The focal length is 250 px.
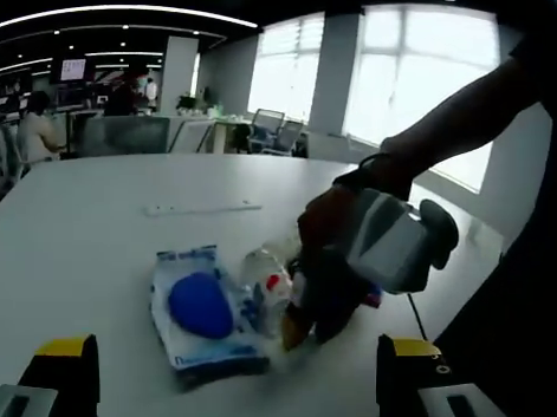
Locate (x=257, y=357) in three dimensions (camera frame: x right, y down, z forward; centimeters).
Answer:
(-1.9, 16.0, 23.5)

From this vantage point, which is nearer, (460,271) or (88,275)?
(88,275)

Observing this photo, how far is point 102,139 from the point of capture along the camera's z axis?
990 millimetres

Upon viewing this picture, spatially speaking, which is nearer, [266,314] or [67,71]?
[266,314]

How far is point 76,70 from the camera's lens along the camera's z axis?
6.960 feet

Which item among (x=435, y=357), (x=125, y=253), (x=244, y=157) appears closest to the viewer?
(x=435, y=357)

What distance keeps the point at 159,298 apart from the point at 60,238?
0.916 feet

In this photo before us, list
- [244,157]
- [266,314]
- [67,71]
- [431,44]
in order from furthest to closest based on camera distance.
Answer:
[67,71] → [431,44] → [244,157] → [266,314]

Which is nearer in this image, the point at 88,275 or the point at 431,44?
the point at 88,275

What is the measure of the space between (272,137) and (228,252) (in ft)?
8.572

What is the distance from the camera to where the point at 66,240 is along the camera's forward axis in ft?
1.125

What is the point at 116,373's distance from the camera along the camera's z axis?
17.9 centimetres

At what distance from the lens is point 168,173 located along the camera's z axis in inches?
28.27

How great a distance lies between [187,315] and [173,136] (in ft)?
3.591

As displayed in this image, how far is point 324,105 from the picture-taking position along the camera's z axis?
2.929 metres

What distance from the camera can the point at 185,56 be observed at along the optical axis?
4.457 meters

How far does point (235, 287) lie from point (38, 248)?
386mm

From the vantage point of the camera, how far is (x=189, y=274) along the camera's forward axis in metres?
0.326

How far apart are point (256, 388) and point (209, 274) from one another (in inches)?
6.89

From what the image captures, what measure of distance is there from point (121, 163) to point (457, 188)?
2.248m

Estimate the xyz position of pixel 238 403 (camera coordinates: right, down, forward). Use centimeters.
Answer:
(-3.4, 19.2, 19.0)

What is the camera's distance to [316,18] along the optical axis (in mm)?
2804

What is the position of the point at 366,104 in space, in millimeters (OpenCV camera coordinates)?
(981, -1135, 2471)
